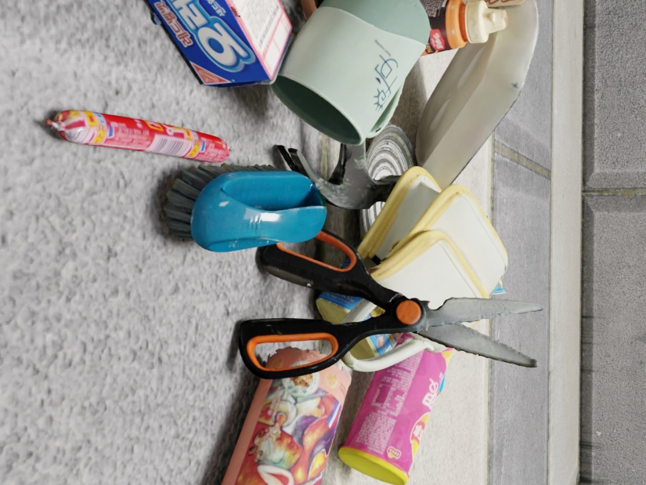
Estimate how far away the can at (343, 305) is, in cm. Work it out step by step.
Opposite edges: (321, 291), (387, 352)
Physical span ≈ 8.4 cm
Span in pixels = √((387 − 321)² + (352 − 291)²) = 90 px
Focal length ≈ 720 px
Distance = focal length × physical span / span in pixels = 720 × 8.4 / 90 = 67.2 cm
